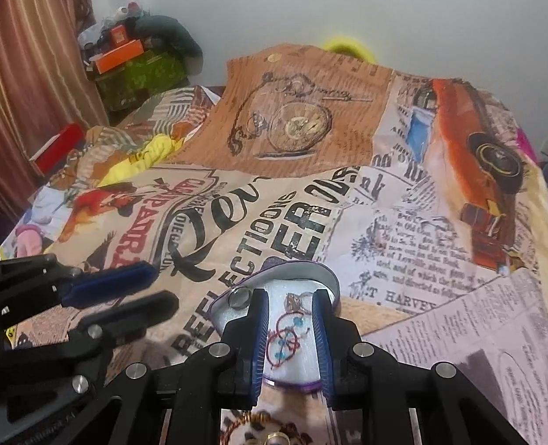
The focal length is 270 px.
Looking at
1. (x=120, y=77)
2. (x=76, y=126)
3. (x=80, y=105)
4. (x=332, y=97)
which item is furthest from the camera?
(x=80, y=105)

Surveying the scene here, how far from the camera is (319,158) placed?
0.438 m

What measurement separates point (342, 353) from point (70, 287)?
12.9cm

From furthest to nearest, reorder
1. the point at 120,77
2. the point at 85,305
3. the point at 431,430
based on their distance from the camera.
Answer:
1. the point at 120,77
2. the point at 85,305
3. the point at 431,430

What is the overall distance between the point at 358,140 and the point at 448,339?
337 mm

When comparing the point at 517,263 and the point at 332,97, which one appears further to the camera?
the point at 332,97

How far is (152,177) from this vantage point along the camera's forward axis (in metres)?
0.444

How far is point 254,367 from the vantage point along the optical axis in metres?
0.072

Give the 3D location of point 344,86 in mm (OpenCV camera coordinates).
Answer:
(148, -292, 514)

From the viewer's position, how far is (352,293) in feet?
0.718

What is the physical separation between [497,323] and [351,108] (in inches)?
17.16

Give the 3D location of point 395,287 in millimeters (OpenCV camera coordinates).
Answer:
(105, 55, 213)

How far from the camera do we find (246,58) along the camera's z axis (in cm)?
57.4

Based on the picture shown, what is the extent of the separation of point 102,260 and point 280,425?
0.850 feet

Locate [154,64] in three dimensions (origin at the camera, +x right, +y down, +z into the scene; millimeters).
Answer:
(-689, -909, 1256)

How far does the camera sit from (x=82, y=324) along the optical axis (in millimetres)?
91

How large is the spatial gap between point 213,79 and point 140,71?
1.602ft

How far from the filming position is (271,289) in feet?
0.689

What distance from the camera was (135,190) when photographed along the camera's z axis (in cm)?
38.8

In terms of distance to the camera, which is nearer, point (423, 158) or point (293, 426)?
point (293, 426)

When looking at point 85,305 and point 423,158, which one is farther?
point 423,158

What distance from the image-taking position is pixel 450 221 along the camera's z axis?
0.838 ft

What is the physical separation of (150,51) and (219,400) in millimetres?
1659
